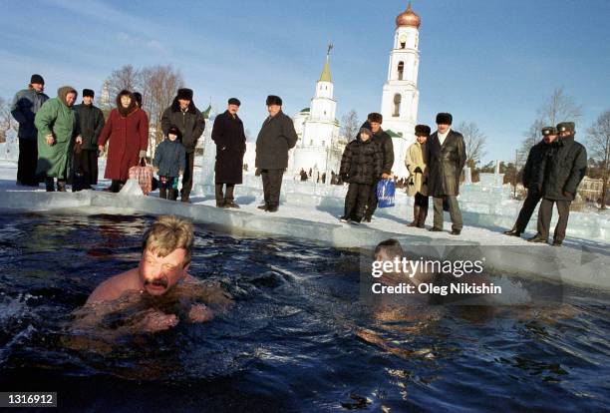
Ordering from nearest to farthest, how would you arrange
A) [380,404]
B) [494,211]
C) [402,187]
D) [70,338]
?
[380,404] < [70,338] < [494,211] < [402,187]

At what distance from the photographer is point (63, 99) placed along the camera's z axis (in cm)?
777

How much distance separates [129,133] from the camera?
26.1ft

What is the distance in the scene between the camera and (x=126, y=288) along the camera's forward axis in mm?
2865

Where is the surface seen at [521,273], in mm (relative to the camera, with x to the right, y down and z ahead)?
(2429, 754, 5148)

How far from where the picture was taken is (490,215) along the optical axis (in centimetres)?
1077

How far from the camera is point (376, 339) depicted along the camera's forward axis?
2.89 meters

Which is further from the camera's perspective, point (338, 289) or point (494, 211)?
point (494, 211)

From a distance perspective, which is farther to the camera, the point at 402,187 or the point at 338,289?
the point at 402,187

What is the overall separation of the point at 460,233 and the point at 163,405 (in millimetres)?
6338

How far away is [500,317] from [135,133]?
21.8 feet

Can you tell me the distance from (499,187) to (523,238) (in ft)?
35.0

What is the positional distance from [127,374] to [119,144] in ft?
21.5

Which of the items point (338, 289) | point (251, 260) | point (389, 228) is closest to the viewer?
point (338, 289)

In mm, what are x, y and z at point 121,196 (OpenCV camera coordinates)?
(-3089, -176, 7719)

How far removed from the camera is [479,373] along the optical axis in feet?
8.11

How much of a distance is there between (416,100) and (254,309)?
2729 inches

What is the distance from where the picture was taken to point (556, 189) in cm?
676

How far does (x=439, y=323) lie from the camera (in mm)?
3340

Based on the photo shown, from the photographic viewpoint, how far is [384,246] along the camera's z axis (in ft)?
15.3

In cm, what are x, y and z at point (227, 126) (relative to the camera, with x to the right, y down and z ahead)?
(-141, -147, 841)

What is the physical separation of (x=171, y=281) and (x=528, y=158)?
6.64 m

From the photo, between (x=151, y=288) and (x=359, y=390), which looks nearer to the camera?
(x=359, y=390)
